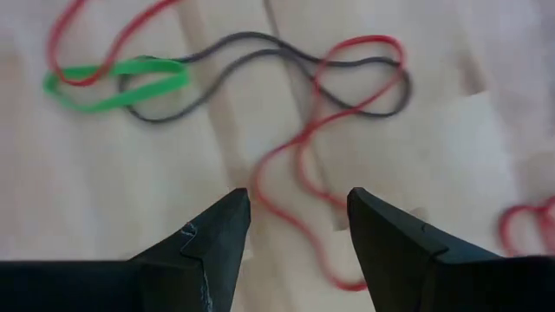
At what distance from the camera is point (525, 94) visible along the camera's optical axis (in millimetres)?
131

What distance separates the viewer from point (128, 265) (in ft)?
0.11

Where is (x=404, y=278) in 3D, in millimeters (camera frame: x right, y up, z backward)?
(32, -31, -70)

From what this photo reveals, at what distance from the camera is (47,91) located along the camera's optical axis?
14.8 centimetres

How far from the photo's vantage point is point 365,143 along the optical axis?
136mm

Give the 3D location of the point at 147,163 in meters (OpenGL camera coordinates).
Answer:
(-0.066, -0.005, -0.145)

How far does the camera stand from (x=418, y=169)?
13.5 centimetres

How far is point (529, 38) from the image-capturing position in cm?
13.1

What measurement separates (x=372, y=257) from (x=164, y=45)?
136 millimetres

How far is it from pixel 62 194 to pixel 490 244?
0.22 metres

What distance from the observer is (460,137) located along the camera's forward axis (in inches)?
5.24

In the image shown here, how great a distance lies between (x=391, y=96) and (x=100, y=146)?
0.491 ft

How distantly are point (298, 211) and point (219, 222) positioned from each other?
70 mm

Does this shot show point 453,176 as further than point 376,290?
Yes

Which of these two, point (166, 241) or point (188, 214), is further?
point (188, 214)

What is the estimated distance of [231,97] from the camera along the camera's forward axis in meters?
0.14
